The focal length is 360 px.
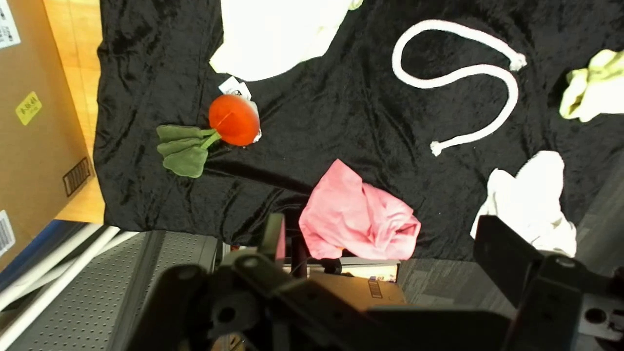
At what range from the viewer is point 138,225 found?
0.711m

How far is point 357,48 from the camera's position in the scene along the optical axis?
56.8cm

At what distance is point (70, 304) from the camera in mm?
1163

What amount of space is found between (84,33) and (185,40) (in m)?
0.148

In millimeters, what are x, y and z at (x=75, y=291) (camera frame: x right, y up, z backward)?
(-805, -388, -1209)

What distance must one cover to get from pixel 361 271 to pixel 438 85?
833 millimetres

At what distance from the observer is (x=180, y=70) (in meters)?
0.569

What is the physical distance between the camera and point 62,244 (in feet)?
3.381

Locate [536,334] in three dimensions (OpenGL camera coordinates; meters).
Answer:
(0.047, -0.033, -0.076)

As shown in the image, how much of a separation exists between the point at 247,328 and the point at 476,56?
23.69 inches

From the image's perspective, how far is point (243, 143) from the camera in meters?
0.577

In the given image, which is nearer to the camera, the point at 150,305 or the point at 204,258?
the point at 150,305

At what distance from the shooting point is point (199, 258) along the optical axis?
4.938ft

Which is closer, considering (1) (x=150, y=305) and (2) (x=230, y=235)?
(1) (x=150, y=305)

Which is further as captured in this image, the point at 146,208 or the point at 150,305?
the point at 146,208

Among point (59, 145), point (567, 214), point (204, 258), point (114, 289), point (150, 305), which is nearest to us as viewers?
point (150, 305)

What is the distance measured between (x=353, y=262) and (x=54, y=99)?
0.995 m

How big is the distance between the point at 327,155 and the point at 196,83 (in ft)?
0.834

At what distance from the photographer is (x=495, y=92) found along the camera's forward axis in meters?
0.614

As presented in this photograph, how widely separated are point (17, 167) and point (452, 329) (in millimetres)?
562

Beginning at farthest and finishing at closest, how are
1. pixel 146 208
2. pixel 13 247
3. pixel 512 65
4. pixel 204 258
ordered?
pixel 204 258 → pixel 146 208 → pixel 512 65 → pixel 13 247

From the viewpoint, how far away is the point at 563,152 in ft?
2.218

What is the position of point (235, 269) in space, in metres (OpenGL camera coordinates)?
(-0.024, -0.029, -0.112)
